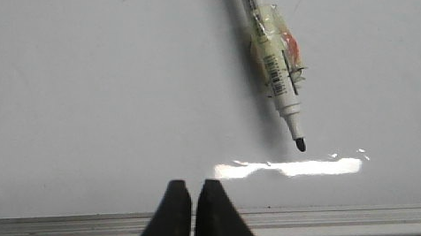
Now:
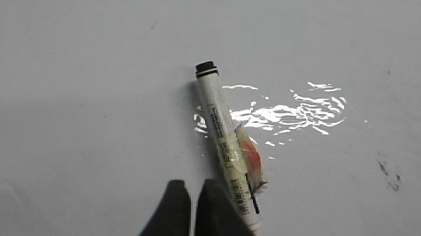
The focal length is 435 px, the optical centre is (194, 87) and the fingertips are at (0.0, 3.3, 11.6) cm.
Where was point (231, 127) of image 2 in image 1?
out of view
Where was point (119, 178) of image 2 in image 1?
[137, 66]
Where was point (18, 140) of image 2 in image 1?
[25, 20]
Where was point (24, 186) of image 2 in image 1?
[29, 70]
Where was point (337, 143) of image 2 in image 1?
[386, 37]
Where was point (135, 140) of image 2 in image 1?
[156, 27]
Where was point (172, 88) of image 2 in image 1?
out of view
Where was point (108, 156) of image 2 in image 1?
[125, 41]
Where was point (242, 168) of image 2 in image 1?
[279, 43]
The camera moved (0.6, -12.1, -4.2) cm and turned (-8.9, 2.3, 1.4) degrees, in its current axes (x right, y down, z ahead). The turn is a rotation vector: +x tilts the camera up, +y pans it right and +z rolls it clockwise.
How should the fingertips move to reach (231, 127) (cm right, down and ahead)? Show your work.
Match in image 1: out of view, so can't triangulate
Depth ≈ 29.8 cm
Right of the camera = (x - centre x) · depth / focal length = (231 - 194) · 29.8 / 435 = 2.5 cm
Down from the camera = (y - centre y) · depth / focal length = (127 - 87) · 29.8 / 435 = 2.7 cm
Offset = (right, down, depth) - fingertips = (2.5, 2.7, 29.8) - (0.0, 3.3, 11.6) = (2.5, -0.6, 18.2) cm
Would the fingertips close on that exact spot? no
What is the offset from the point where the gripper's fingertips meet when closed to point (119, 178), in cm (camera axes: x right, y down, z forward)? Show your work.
Match in image 1: (137, 66)
Lens distortion: small
Corrected for the turn = (137, 66) rotated by (8.9, -2.3, -1.4) degrees = (116, -1)
Parallax in y = -1 - 178 = -179 px
Pixels from centre = -1 - 87 = -88 px
Depth = (focal length · move down - pixels from centre · move ahead) / parallax = (435 · (-12.1) - (-88) · (-4.2)) / (-179) = (-5263.5 - 369.6) / (-179) = -5633.1 / (-179) = 31.5 cm
Right of the camera = (x - centre x) · depth / focal length = (119 - 194) · 31.5 / 435 = -5.4 cm
Down from the camera = (y - centre y) · depth / focal length = (178 - 87) · 31.5 / 435 = 6.6 cm
Offset = (right, down, depth) - fingertips = (-5.4, 6.6, 31.5) - (0.0, 3.3, 11.6) = (-5.4, 3.3, 19.9) cm
Would the fingertips close on that exact spot? no
